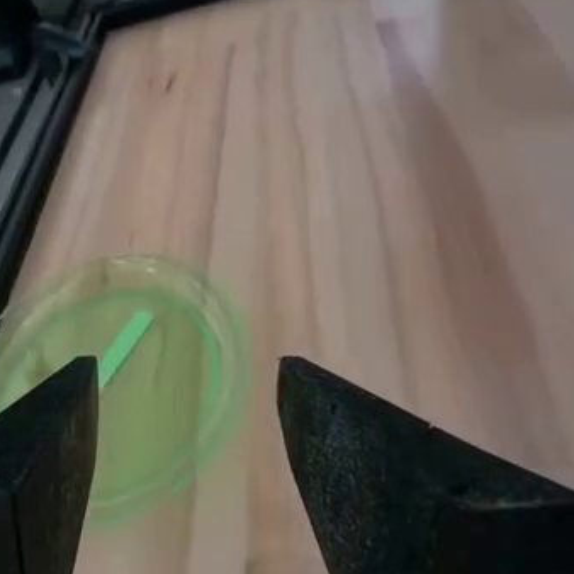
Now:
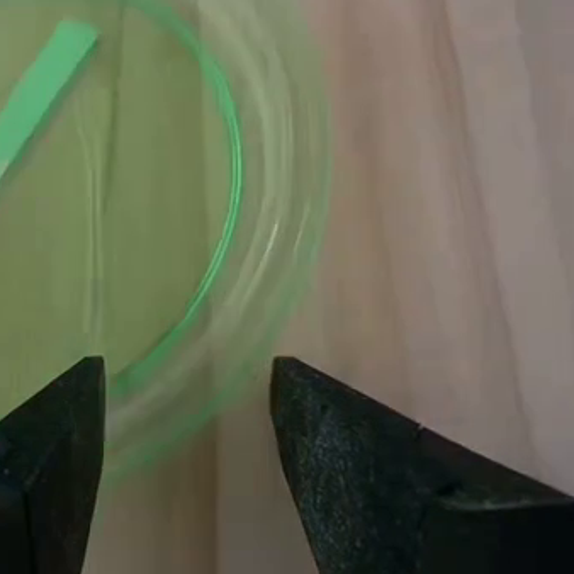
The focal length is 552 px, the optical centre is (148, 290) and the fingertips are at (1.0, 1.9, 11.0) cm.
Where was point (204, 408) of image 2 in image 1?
[190, 477]
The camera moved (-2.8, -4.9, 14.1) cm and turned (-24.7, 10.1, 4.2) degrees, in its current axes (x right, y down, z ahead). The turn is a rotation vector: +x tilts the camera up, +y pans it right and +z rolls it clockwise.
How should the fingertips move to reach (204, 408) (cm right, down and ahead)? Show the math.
In image 1: (190, 477)
Lens distortion: small
Without the rotation = (190, 477) rotated by (24.7, -10.1, -4.2) degrees = (96, 232)
Shift in y = 232 - 408 = -176 px
Pixels from centre = 232 - 290 = -58 px
Depth = (focal length · move down - pixels from centre · move ahead) / shift = (552 · (-4.9) - (-58) · 14.1) / (-176) = (-2704.8 - (-817.8)) / (-176) = -1887 / (-176) = 10.7 cm
Right of the camera = (x - centre x) · depth / focal length = (204 - 148) · 10.7 / 552 = 1.1 cm
Down from the camera = (y - centre y) · depth / focal length = (408 - 290) · 10.7 / 552 = 2.3 cm
Offset = (right, down, depth) - fingertips = (1.1, 2.3, 10.7) - (1.0, 1.9, 11.0) = (0.1, 0.4, -0.3) cm
Would the fingertips close on that exact spot? yes
